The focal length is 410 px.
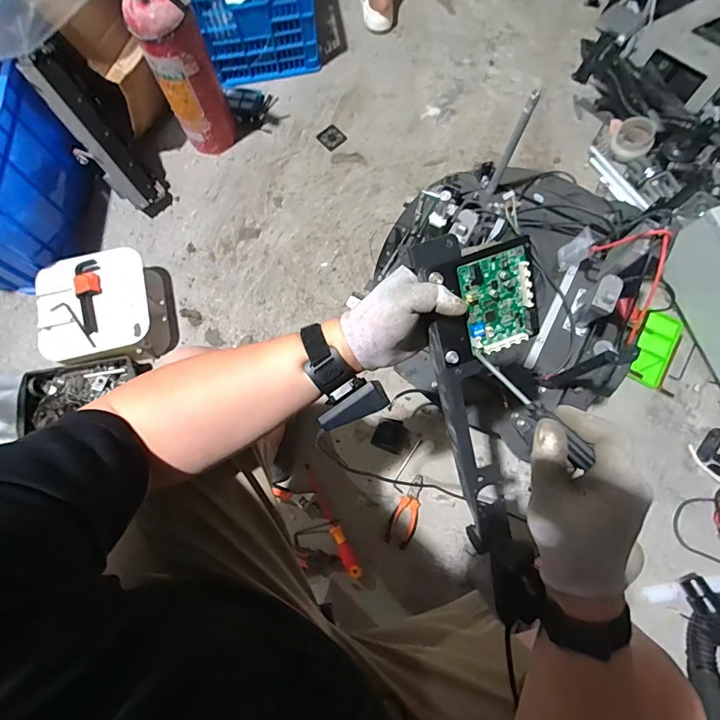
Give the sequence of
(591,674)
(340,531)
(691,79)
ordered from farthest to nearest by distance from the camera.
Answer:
(691,79), (340,531), (591,674)

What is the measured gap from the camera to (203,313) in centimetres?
102.5

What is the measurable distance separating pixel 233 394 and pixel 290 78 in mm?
1193

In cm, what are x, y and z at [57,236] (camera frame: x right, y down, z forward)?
(-76.1, -31.2, 103.7)

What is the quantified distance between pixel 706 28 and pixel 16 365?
6.120 feet

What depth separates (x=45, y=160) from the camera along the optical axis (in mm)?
978

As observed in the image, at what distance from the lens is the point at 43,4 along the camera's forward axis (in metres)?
0.80

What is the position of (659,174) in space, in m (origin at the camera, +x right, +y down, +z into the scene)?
(0.760, -0.471, 1.045)

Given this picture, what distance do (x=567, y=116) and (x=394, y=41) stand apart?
556 millimetres

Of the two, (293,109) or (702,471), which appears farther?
(293,109)

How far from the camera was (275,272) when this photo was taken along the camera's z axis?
1.06 metres

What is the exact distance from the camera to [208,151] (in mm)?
1128

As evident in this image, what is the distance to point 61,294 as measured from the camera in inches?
36.12

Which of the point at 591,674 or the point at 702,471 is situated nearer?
the point at 591,674

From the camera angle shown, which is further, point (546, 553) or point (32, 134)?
point (32, 134)

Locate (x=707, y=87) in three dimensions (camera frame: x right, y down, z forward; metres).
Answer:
(0.886, -0.695, 1.051)

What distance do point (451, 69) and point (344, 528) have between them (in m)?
1.29

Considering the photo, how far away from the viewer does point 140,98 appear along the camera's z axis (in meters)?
1.02

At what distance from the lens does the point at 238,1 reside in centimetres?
102.9

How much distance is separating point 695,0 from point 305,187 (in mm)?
1060

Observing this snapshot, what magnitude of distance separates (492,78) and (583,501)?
1311mm

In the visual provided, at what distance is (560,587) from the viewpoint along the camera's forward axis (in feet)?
1.01

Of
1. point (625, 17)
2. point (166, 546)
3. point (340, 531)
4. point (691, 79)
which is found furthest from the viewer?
point (625, 17)
